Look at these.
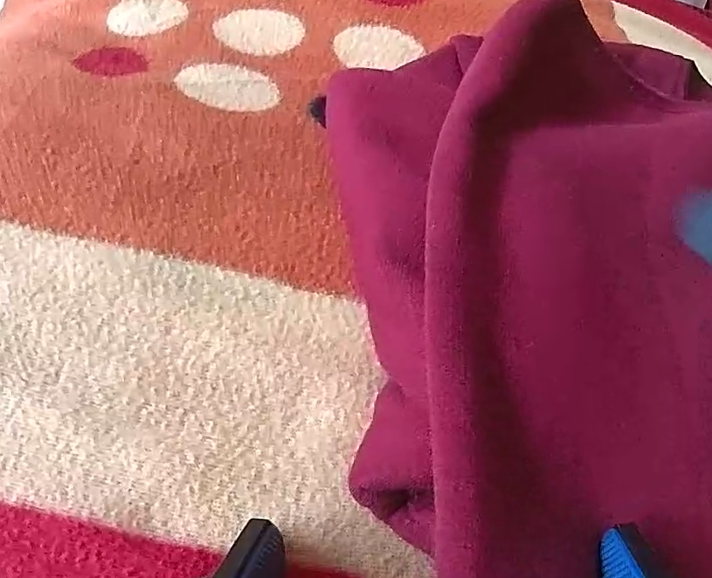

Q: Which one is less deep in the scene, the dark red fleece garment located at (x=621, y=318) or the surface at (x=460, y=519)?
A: The surface at (x=460, y=519)
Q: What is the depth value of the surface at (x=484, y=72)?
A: About 0.154 m
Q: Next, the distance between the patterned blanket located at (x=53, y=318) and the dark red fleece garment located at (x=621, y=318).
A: About 0.152 m
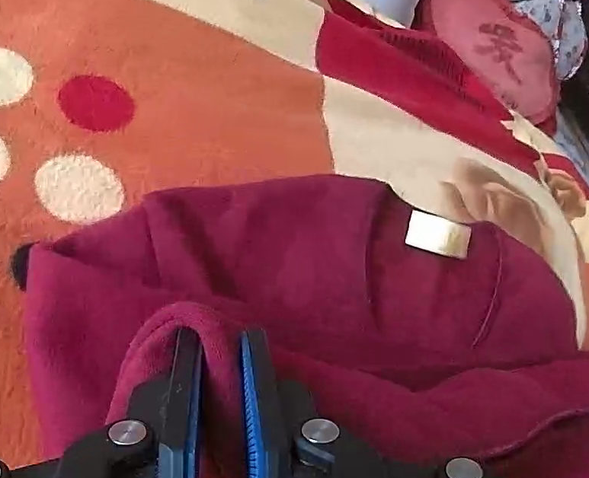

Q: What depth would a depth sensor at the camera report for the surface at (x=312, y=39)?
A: About 0.304 m
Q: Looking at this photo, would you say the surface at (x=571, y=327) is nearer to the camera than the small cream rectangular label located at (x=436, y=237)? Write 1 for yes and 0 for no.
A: 0
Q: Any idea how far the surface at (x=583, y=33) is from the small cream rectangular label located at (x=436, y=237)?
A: About 1.119 m
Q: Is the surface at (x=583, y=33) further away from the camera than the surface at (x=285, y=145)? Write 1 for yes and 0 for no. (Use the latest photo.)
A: 1
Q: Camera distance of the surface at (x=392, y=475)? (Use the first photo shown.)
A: About 0.117 m
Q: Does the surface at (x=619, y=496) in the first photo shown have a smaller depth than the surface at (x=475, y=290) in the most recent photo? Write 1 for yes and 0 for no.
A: 1
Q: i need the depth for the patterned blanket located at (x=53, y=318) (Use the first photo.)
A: About 0.134 m
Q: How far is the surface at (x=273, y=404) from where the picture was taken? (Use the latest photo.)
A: About 0.088 m
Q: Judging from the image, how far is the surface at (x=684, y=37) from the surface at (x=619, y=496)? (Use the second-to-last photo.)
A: About 0.313 m
